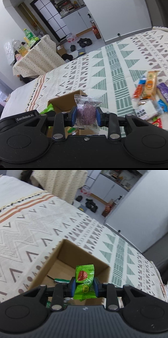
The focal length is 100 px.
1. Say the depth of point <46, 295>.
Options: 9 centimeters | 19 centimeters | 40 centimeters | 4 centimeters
9 centimeters
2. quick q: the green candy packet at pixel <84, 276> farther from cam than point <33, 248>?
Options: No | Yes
No
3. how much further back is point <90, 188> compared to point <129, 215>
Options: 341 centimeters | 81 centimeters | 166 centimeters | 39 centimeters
81 centimeters
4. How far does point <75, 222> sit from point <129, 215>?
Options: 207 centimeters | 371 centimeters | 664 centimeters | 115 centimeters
115 centimeters
